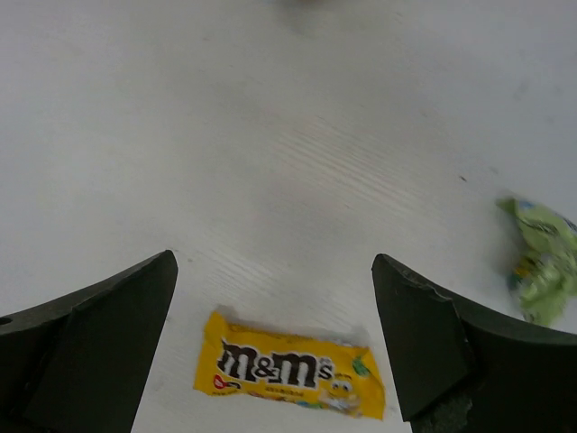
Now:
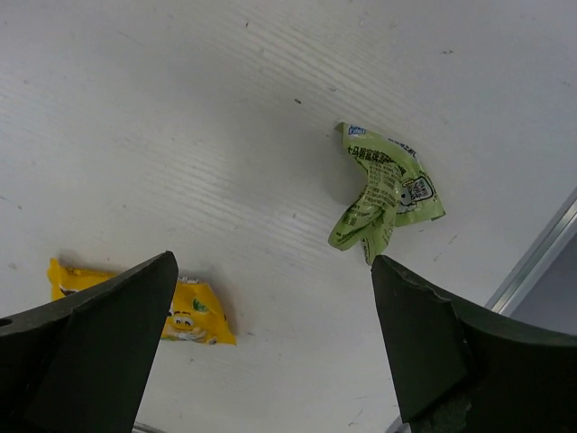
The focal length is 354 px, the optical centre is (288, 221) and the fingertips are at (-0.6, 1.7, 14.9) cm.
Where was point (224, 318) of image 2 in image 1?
[381, 387]
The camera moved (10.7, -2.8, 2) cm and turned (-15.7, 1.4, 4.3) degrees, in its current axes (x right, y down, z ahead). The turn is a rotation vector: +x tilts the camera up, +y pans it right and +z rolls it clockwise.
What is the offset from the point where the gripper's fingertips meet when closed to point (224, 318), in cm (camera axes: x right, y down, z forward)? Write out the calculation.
Match in image 1: (381, 387)
Lens distortion: small
Without the rotation = (381, 387) rotated by (15.7, -1.4, -4.3) degrees = (372, 273)
Disparity in x = 372 − 224 = 148 px
Pixels from centre = 372 − 288 = 84 px
Depth = (focal length × move right − pixels from centre × move ahead) / disparity = (354 × 10.7 − 84 × 2) / 148 = (3787.8 − 168) / 148 = 3619.8 / 148 = 24.5 cm
Right of the camera = (x − centre x) × depth / focal length = (224 − 288) × 24.5 / 354 = -4.4 cm
Down from the camera = (y − centre y) × depth / focal length = (318 − 221) × 24.5 / 354 = 6.7 cm
From the fingertips = (right, down, depth) − fingertips = (-4.4, 6.7, 24.5) − (-0.6, 1.7, 14.9) = (-3.8, 5.0, 9.6) cm
Is that point where the fingertips would close? no
